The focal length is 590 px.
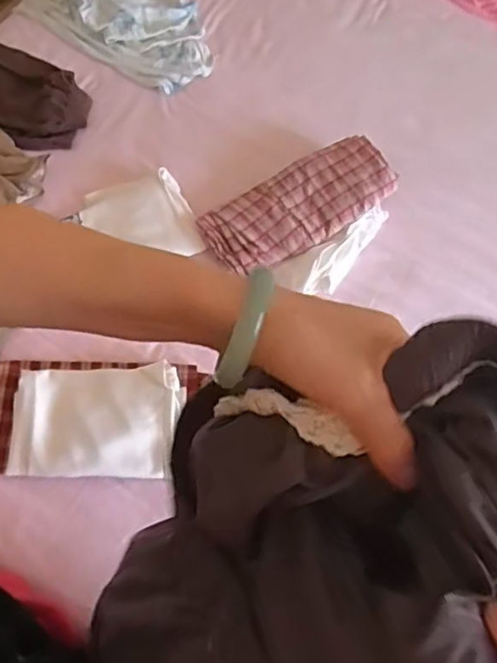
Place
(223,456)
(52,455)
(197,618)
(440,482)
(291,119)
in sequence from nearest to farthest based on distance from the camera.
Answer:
(440,482), (223,456), (197,618), (52,455), (291,119)

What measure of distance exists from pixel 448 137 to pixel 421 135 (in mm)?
53

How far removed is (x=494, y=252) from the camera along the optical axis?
1102 mm

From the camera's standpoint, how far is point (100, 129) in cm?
112.6

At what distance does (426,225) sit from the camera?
1.11 metres

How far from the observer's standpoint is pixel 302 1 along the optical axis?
1338 mm

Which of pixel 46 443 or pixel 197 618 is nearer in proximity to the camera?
pixel 197 618

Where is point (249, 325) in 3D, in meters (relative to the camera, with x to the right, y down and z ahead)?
(0.000, -0.004, 0.283)

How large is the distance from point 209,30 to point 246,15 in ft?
0.35

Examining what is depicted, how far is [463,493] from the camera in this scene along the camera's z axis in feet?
0.90

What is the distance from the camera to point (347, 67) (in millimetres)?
1274

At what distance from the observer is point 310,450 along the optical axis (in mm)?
293

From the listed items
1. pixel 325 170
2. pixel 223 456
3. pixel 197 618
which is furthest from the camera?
pixel 325 170

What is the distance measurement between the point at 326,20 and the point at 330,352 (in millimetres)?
1282

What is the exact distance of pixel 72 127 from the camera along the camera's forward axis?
3.600 ft

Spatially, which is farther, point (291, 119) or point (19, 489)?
point (291, 119)

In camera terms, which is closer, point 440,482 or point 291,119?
point 440,482

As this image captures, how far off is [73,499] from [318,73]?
0.98 m

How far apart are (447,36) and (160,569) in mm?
1364

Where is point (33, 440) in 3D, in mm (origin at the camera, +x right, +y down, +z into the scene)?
(-311, 156, 844)

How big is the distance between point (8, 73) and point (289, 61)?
0.60 meters

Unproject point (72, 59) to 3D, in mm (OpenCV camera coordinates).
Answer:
(-376, -582, 1180)

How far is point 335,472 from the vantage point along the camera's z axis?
291 millimetres
